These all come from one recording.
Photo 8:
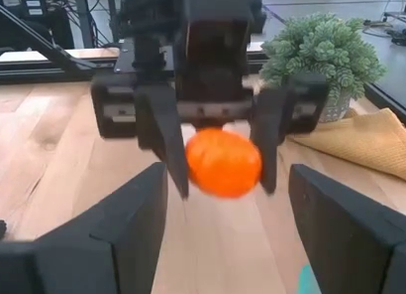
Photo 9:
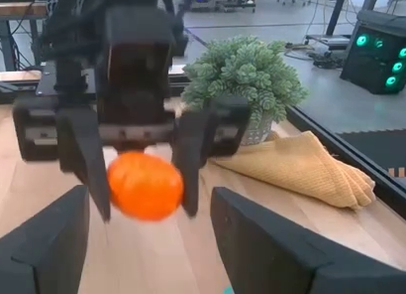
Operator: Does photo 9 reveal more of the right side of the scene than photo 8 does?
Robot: yes
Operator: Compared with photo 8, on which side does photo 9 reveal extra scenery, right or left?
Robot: right
